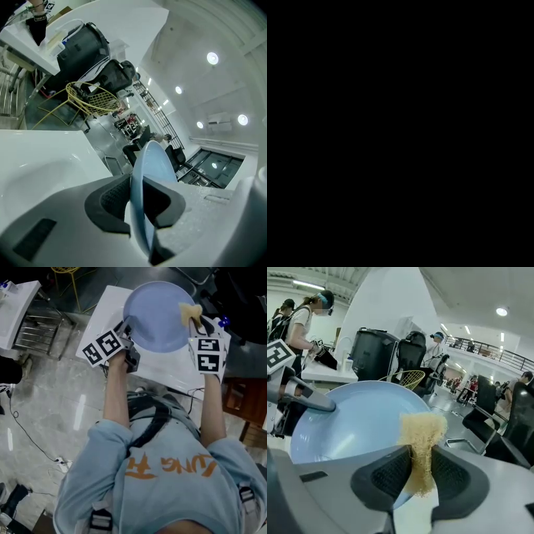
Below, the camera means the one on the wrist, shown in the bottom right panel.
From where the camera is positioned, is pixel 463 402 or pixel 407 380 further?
pixel 463 402

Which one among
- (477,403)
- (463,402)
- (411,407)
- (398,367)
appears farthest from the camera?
(463,402)

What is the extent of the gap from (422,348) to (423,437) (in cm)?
108.8

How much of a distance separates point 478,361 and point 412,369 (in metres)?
4.838

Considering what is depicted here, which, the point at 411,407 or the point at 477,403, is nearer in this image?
the point at 411,407

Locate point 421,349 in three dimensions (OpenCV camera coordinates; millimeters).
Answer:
(208, -567, 994)

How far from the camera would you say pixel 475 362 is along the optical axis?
3957 mm

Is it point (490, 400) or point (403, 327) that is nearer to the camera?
point (490, 400)

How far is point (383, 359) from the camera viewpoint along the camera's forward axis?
1.366 metres

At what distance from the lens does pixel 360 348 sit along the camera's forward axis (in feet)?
4.355

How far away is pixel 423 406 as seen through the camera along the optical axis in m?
0.183

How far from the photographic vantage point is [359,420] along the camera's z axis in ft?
0.683

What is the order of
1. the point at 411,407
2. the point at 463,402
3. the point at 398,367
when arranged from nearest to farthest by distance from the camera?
the point at 411,407
the point at 398,367
the point at 463,402

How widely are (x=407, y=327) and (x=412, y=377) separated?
2.053 metres

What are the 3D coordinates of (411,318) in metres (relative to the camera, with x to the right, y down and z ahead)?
(0.196, -2.131, 2.117)

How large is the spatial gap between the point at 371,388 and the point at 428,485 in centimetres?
22.1

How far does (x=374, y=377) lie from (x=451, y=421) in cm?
161.9

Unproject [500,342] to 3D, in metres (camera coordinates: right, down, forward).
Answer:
(4.890, -3.012, 2.991)

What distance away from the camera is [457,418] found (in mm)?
1988

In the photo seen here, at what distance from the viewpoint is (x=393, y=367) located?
5.157 ft

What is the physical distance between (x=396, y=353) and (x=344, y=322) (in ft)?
3.046

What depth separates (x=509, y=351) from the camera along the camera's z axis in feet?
8.349

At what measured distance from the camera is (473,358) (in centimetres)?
398.2
